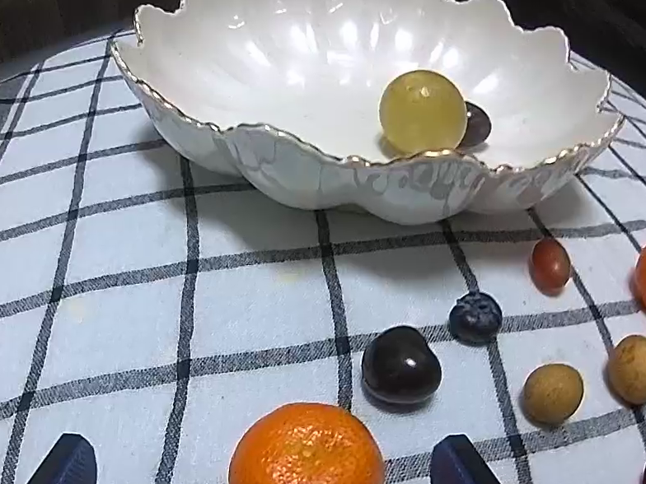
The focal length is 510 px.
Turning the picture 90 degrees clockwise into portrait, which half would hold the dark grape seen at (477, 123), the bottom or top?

bottom

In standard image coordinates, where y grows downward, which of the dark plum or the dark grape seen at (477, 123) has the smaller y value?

the dark grape

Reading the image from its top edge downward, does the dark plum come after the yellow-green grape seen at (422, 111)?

yes

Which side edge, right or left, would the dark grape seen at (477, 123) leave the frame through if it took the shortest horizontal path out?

right

